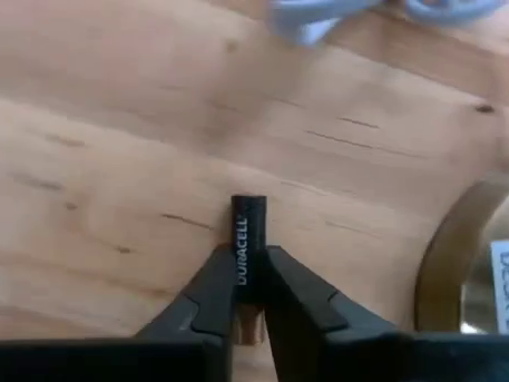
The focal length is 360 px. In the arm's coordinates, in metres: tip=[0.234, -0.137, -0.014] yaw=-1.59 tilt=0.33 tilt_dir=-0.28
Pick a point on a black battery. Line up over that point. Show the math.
Black battery: at (247, 232)
Where the gripper would land: (251, 262)
Gap right in the picture ≈ -0.002 m
Gap up in the picture ≈ 0.011 m
Picture right, in the arm's axes = (cos(yaw), sin(yaw)) = (cos(-1.59), sin(-1.59)) = (-0.019, -1.000)
Picture up, in the arm's axes = (-sin(yaw), cos(yaw)) = (1.000, -0.019)
Move = gap right · picture right + gap up · picture up = -0.002 · (-0.019, -1.000) + 0.011 · (1.000, -0.019) = (0.011, 0.002) m
New position = tip + move = (0.234, -0.137) + (0.011, 0.002) = (0.245, -0.135) m
Length of the move = √(0.011² + 0.002²) = 0.011 m
Lined up before the move (within 0.02 m)? 0.011 < 0.02, so yes
